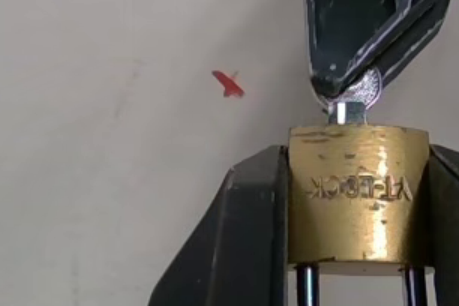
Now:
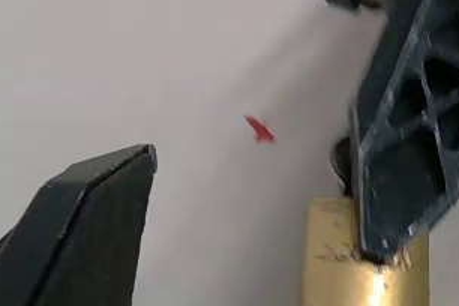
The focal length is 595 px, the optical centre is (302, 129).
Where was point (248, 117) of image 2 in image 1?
[214, 72]
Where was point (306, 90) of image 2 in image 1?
[273, 37]
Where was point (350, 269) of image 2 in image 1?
moved
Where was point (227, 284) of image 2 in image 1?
hidden
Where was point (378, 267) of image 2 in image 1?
moved
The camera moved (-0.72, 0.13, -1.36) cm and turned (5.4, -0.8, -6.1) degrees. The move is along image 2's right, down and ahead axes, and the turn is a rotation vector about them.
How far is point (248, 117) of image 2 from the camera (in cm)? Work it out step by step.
In image 1: (214, 72)
Lens distortion: small
With the camera's turn undone = (214, 72) rotated by (-5.4, 0.8, 6.1) degrees = (226, 120)
Parallax in x = 226 − 248 = -22 px
Pixels from centre = 226 − 302 = -76 px
Depth = (focal length × move right − pixels from centre × move ahead) / parallax = (595 × (-0.72) − (-76) × (-1.36)) / (-22) = (-428.4 − 103.36) / (-22) = -531.76 / (-22) = 24.2 cm
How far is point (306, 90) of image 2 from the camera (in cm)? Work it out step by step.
In image 1: (273, 37)
Lens distortion: small
With the camera's turn undone = (273, 37) rotated by (-5.4, 0.8, 6.1) degrees = (288, 92)
Parallax in x = 288 − 306 = -18 px
Pixels from centre = 288 − 302 = -14 px
Depth = (focal length × move right − pixels from centre × move ahead) / parallax = (595 × (-0.72) − (-14) × (-1.36)) / (-18) = (-428.4 − 19.04) / (-18) = -447.44 / (-18) = 24.9 cm
